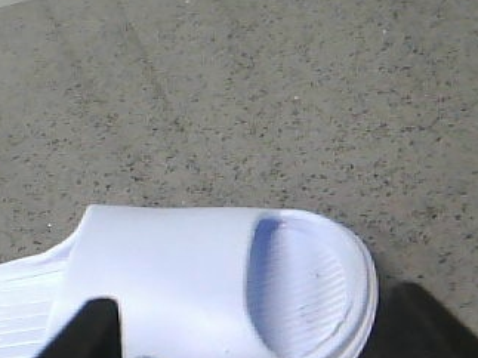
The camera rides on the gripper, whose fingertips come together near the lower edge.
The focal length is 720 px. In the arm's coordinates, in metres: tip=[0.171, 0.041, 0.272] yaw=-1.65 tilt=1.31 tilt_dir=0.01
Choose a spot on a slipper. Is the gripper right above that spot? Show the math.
Slipper: pixel (249, 302)
Spot straight below the gripper: below the image
Error right in the image ≈ -0.041 m
Error up in the image ≈ 0.114 m
Image right, in the arm's axes = (cos(yaw), sin(yaw)) = (cos(-1.65), sin(-1.65)) = (-0.079, -0.997)
Image up, in the arm's axes = (-sin(yaw), cos(yaw)) = (0.997, -0.079)
Move = error right * image right + error up * image up = -0.041 * (-0.079, -0.997) + 0.114 * (0.997, -0.079) = (0.117, 0.032) m
Goal = tip + move = (0.171, 0.041) + (0.117, 0.032) = (0.288, 0.073) m
Distance to move = sqrt(0.117^2 + 0.032^2) = 0.121 m
Lined up (within 0.02 m)? 0.121 >= 0.02, so no
